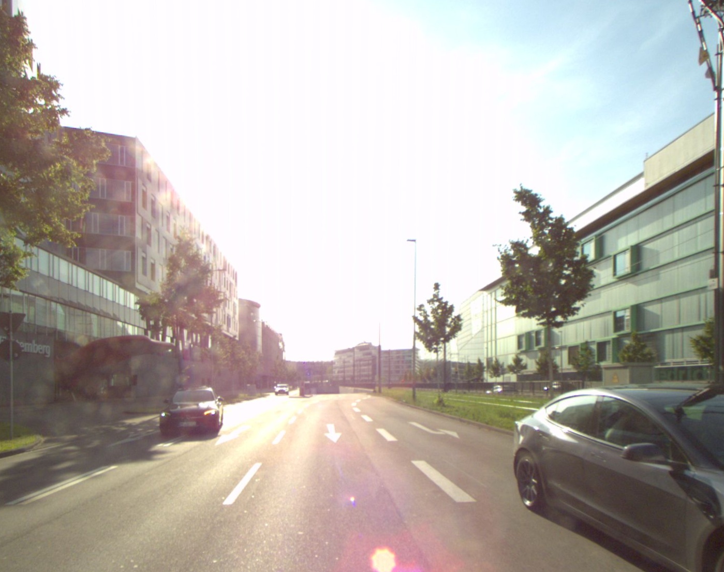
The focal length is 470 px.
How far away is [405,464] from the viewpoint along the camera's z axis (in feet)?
28.9

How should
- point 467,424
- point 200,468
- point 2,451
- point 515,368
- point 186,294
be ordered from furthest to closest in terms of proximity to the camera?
point 515,368, point 186,294, point 467,424, point 2,451, point 200,468

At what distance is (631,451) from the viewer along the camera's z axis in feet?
13.7

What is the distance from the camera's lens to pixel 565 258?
13.3 metres

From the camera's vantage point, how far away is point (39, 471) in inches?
328

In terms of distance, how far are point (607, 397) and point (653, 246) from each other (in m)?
57.3

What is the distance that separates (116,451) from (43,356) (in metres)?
25.4

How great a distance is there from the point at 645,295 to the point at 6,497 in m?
66.3

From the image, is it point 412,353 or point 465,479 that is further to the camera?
point 412,353

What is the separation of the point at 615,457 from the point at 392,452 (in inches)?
274

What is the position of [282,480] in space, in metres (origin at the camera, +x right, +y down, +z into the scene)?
(-1.35, 3.27, 7.41)

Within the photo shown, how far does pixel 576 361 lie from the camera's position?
61.5m

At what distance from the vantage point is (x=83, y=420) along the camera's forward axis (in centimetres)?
1949

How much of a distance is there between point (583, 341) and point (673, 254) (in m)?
18.5

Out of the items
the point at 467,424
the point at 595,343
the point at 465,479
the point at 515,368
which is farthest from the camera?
the point at 515,368

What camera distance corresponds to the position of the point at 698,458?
13.4 feet

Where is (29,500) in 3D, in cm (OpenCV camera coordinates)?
(-500, 315, 610)

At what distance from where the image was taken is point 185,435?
550 inches

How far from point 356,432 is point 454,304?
12772 millimetres

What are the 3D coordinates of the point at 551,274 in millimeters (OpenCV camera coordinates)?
(4944, -178, 13466)

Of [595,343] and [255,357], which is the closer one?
[255,357]

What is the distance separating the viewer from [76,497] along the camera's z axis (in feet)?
20.7

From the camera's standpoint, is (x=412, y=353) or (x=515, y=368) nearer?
(x=412, y=353)
